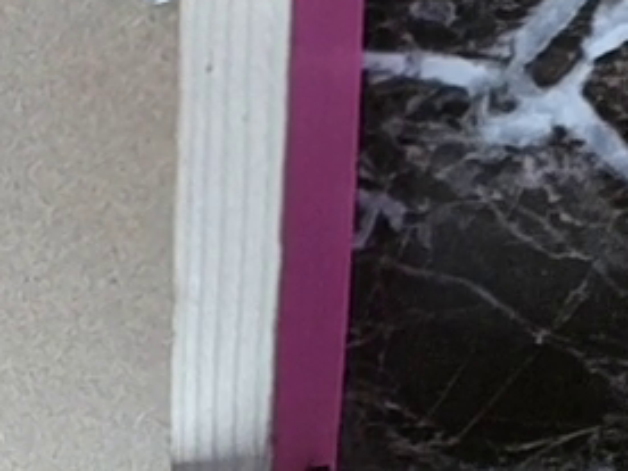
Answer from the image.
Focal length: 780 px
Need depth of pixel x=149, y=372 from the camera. 11.3 centimetres.
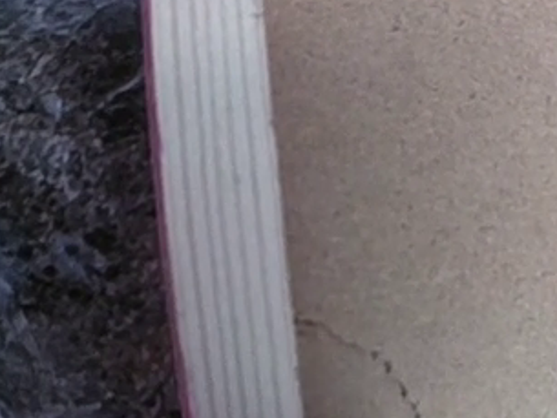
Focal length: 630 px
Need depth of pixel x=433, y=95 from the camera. 9.7 centimetres.
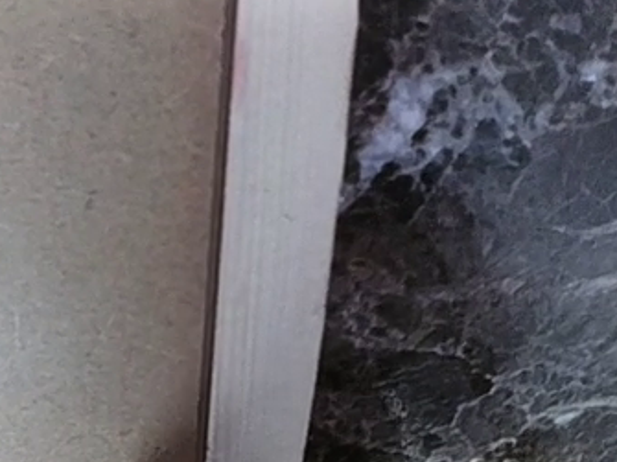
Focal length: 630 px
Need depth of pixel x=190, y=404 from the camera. 10.2 centimetres.
